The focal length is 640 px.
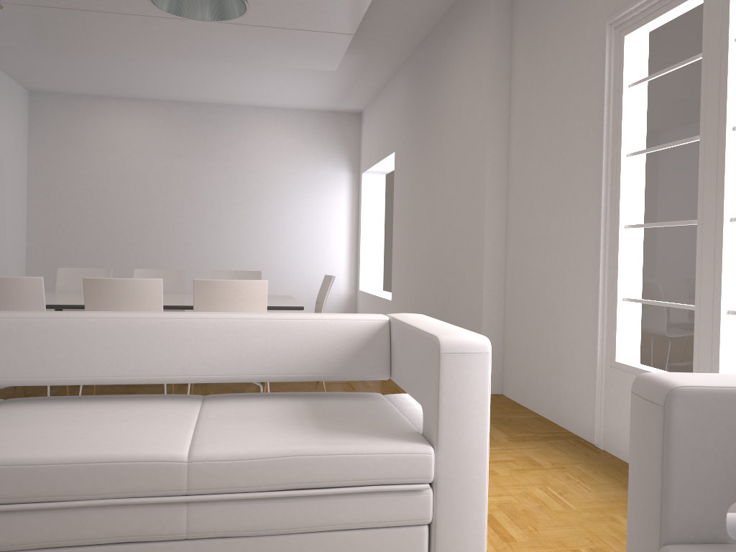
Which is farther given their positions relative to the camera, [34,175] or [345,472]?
[34,175]

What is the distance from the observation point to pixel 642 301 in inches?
136

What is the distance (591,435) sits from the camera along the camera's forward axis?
151 inches

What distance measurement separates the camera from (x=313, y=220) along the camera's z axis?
1064 cm

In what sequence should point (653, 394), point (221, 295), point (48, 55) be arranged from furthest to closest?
point (48, 55)
point (221, 295)
point (653, 394)

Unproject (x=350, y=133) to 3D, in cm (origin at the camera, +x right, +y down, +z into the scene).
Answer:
(-30, -218, 1074)

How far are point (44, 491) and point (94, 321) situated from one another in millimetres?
776

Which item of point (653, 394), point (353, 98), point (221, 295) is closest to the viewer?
point (653, 394)

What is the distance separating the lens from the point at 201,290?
13.4 ft

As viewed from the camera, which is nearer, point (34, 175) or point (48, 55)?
point (48, 55)

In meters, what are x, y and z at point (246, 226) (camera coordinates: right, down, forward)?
(-1.98, -0.60, 10.43)

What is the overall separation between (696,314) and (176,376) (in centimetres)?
235

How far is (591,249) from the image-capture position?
3.88 m

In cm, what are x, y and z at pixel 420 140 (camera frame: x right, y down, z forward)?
(58, -135, 705)

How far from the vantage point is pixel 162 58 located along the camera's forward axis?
7.96 m

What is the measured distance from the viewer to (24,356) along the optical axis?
7.67ft

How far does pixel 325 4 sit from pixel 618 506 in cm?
465

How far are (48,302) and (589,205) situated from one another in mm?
3671

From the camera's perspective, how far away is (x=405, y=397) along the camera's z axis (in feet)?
8.92

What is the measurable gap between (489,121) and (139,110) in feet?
22.6

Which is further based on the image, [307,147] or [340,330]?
[307,147]

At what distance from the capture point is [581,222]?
401 centimetres

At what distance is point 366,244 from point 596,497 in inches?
308
